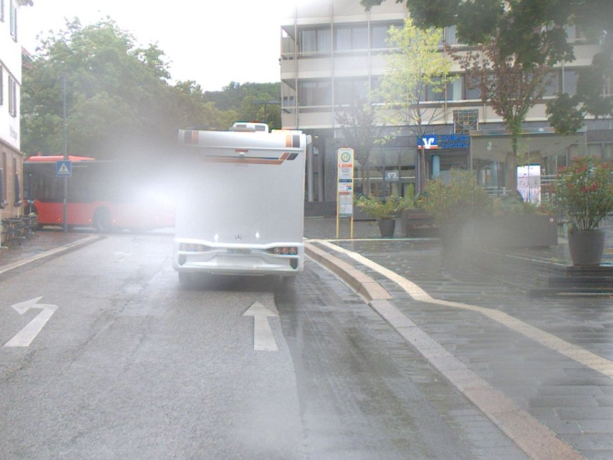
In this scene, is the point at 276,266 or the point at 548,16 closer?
the point at 548,16

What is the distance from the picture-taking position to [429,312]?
13.0 metres

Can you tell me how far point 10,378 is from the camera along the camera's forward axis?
8166 millimetres

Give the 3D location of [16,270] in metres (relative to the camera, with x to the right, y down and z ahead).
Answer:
(-6.00, 0.80, 19.69)

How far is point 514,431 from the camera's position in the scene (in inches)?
259

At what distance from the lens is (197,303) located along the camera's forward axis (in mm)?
14215

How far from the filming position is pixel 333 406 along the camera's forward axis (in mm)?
7282

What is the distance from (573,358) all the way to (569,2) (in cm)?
468

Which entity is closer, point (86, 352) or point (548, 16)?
point (86, 352)

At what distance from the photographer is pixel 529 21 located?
10.8m

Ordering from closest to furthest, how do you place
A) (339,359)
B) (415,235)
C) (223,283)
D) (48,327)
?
(339,359) < (48,327) < (223,283) < (415,235)

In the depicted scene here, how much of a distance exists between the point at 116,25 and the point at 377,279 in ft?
195

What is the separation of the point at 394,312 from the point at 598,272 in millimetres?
4282

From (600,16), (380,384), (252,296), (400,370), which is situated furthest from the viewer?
(252,296)

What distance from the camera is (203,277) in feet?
52.4

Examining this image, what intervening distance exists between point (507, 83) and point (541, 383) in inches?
614

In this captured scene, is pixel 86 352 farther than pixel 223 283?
No

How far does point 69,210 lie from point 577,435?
3599cm

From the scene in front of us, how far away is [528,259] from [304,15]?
49.3 m

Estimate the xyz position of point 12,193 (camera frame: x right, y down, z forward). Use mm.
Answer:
(-10051, -1203, 32418)

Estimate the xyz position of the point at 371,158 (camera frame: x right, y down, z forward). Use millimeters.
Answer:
(4105, -4304, 60694)

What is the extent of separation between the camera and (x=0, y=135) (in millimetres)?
30100

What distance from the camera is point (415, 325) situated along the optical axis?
39.1 feet
